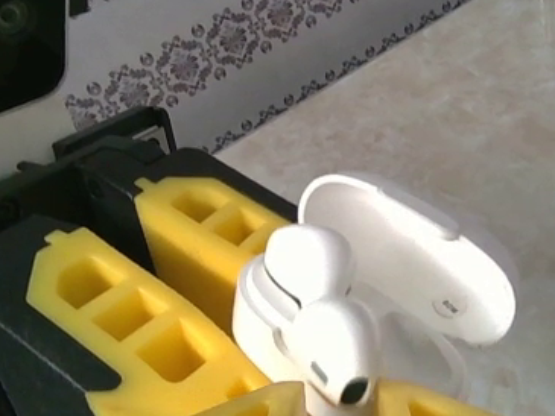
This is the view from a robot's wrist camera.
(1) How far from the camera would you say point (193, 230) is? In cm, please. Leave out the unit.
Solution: 12.1
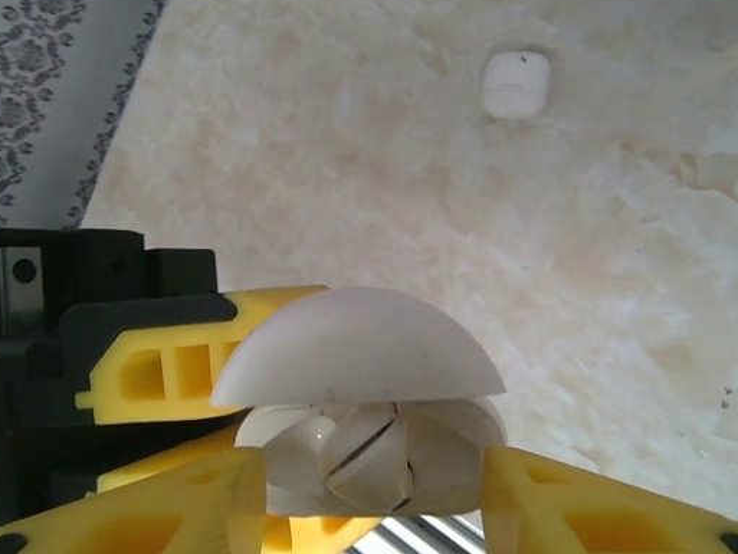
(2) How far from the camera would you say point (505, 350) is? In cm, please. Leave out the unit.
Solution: 39.1
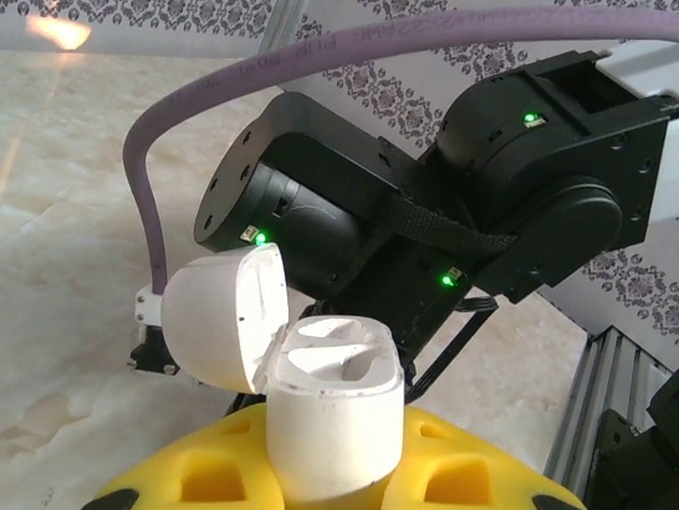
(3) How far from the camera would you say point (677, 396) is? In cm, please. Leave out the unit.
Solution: 40.5
